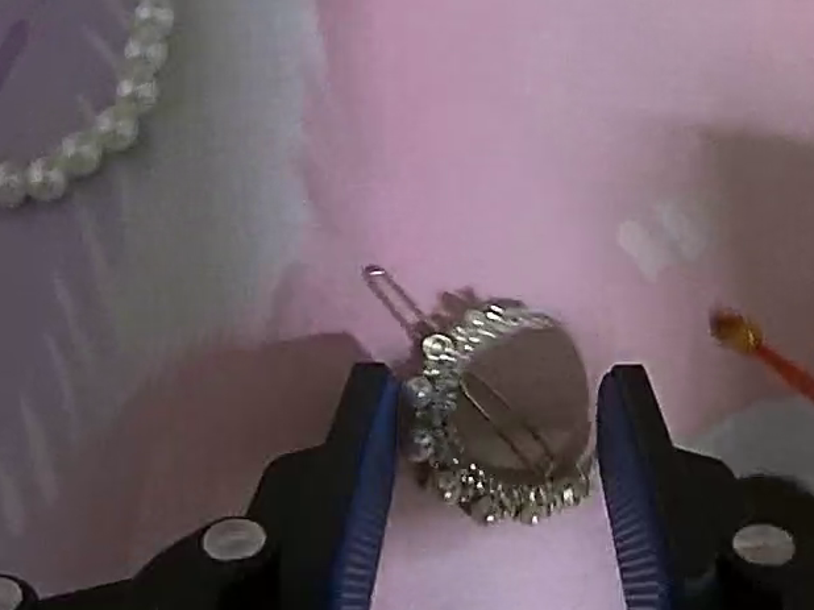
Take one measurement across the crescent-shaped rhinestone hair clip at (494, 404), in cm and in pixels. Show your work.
Physical span ≈ 4.1 cm
Edge pixels: (468, 291), (521, 522)
Span in the image = sqrt((521 - 468)^2 + (522 - 291)^2) = 237 px
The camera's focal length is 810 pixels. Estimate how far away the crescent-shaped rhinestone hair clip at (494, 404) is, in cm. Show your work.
Distance from the camera = focal length * physical span / span in the image = 810 * 4.1 / 237 = 14.0 cm
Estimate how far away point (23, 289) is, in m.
0.121
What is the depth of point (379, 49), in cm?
14.8
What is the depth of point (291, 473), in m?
0.096
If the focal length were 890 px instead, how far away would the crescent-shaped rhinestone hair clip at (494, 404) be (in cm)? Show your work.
Distance from the camera = focal length * physical span / span in the image = 890 * 4.1 / 237 = 15.4 cm
